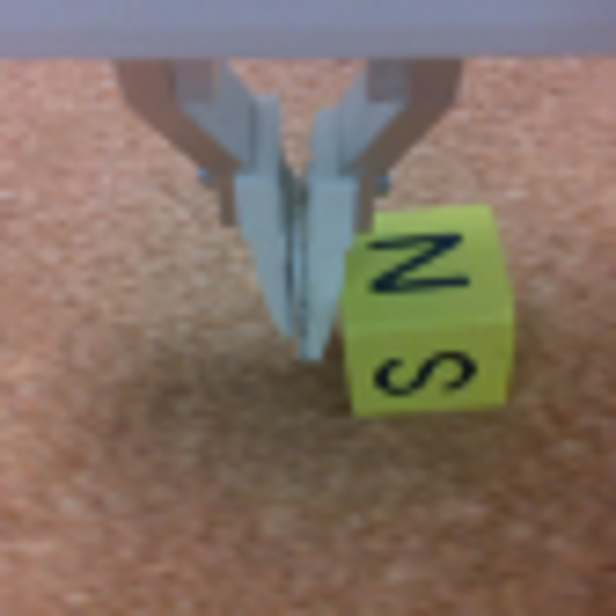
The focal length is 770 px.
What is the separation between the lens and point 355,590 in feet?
0.506

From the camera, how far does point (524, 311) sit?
0.196 m

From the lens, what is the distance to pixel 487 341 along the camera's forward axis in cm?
15.9

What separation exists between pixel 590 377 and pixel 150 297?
0.115 meters

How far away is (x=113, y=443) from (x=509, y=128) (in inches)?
6.03

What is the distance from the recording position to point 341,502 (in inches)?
6.55

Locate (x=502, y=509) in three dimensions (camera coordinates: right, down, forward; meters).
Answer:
(0.039, 0.042, 0.162)

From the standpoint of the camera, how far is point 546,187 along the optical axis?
0.737 feet

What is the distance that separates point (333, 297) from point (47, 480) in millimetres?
79

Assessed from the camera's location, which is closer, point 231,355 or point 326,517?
point 326,517

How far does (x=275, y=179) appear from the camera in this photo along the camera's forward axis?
5.53 inches

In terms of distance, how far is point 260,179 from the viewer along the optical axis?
14.0 cm

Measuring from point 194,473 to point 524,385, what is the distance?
0.259ft

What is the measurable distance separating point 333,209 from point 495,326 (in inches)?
1.62

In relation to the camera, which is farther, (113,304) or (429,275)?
(113,304)

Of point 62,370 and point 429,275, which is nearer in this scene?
point 429,275

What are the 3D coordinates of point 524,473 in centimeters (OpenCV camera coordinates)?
(4.5, 3.5, 16.7)

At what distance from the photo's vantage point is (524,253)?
0.686ft

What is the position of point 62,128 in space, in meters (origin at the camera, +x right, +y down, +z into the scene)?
(-0.087, -0.062, 0.266)

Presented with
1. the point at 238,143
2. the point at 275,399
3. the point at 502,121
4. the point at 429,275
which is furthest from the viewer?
the point at 502,121

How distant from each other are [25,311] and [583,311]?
147mm

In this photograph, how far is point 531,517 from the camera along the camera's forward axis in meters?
0.161

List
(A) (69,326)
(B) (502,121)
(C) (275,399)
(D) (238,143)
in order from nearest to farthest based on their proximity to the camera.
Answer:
1. (D) (238,143)
2. (C) (275,399)
3. (A) (69,326)
4. (B) (502,121)
